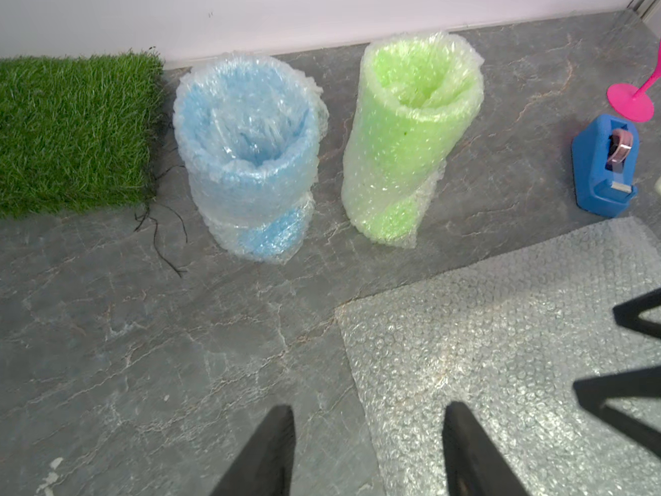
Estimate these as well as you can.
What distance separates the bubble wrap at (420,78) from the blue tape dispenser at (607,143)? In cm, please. approx. 29.6 centimetres
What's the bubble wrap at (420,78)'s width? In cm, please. approx. 8.0 centimetres
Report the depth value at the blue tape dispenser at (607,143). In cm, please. approx. 42.2 centimetres
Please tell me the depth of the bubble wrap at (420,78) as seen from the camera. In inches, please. approx. 10.9 inches
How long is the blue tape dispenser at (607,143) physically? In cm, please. approx. 12.2 centimetres
